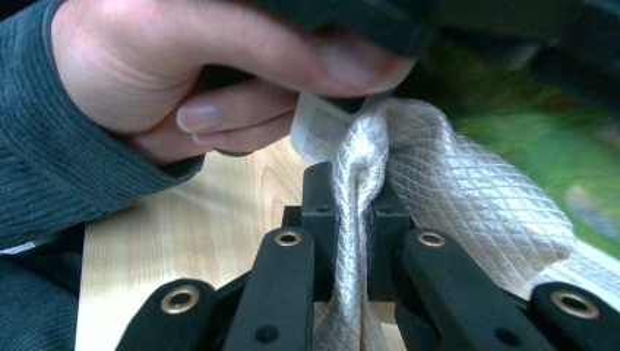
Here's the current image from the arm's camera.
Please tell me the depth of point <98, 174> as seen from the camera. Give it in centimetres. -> Maybe 10.2 cm.
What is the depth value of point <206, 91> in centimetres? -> 8.4 cm.
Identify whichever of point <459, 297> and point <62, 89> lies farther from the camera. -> That's point <62, 89>.
